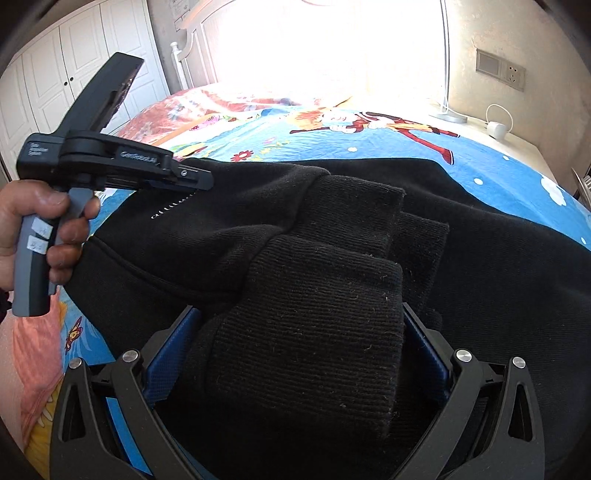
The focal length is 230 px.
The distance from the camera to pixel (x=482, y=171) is 215 mm.
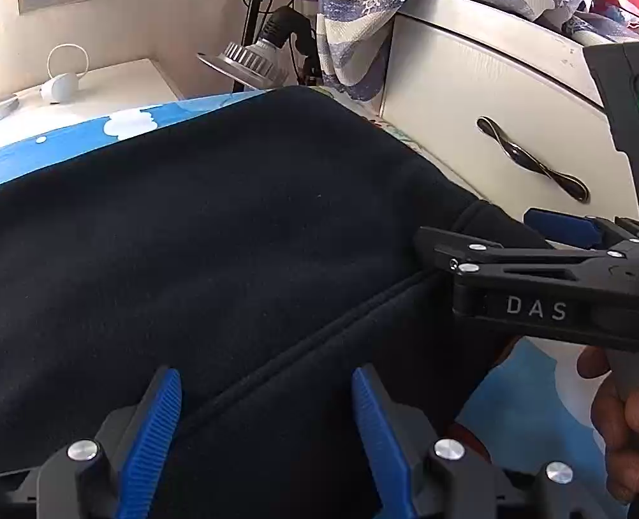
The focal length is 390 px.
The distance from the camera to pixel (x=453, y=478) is 65 mm.
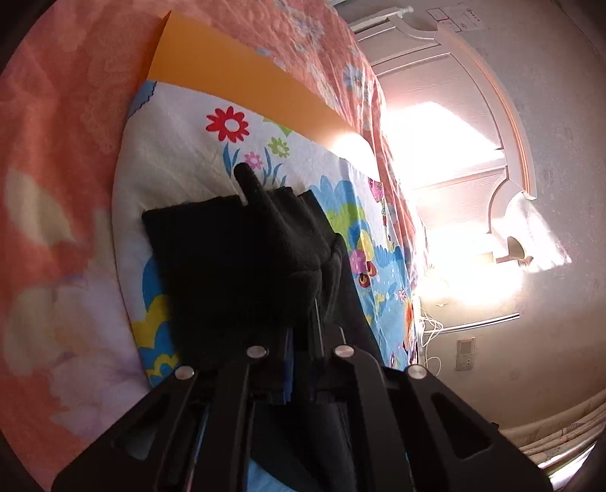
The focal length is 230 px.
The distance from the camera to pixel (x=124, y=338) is 90 mm.
